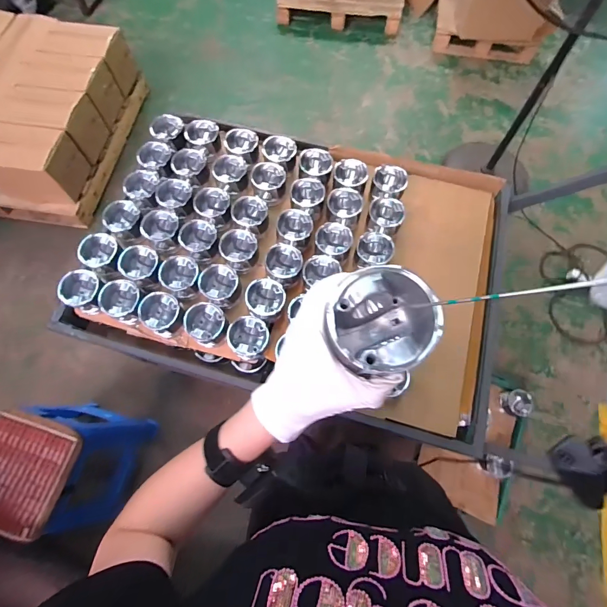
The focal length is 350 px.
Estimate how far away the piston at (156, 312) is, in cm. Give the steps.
Opposite edges: (166, 292), (151, 332)
Actual size ≈ 10.3 cm
Size in pixels = √((166 − 151)² + (332 − 292)²) = 43 px
Depth = focal length × actual size / size in pixels = 350 × 10.3 / 43 = 83.8 cm
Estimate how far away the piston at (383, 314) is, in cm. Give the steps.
Opposite edges: (323, 321), (443, 321)
Actual size ≈ 11.0 cm
Size in pixels = 443 − 323 = 120 px
Depth = focal length × actual size / size in pixels = 350 × 11.0 / 120 = 32.1 cm
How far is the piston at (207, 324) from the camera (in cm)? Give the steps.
Opposite edges: (204, 302), (204, 346)
Actual size ≈ 10.9 cm
Size in pixels = 346 − 302 = 44 px
Depth = focal length × actual size / size in pixels = 350 × 10.9 / 44 = 86.7 cm
